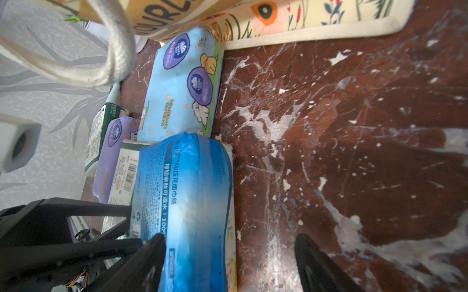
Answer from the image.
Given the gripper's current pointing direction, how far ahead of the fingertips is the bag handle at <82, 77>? 73 mm
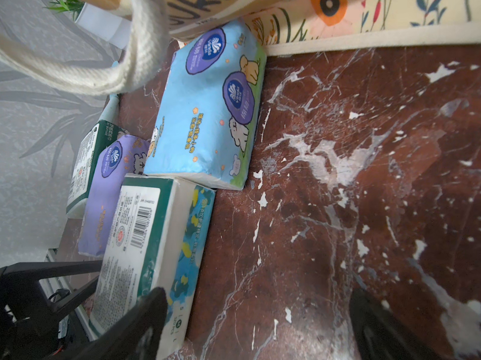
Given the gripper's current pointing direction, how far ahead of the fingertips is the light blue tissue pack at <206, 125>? 96 mm
